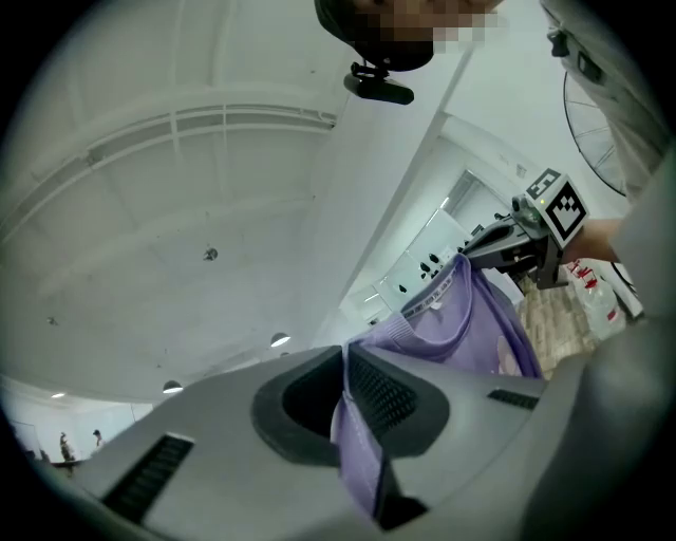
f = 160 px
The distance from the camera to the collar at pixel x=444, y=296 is 0.17 m.
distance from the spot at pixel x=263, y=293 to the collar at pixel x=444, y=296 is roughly 4.12 m
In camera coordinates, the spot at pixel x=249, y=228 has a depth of 2.39 m.
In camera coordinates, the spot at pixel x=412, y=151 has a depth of 1.10 m.
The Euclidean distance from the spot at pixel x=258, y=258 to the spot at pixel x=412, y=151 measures 3.06 m.
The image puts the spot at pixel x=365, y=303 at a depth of 4.16 m.
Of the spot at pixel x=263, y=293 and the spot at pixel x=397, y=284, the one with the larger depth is the spot at pixel x=397, y=284.
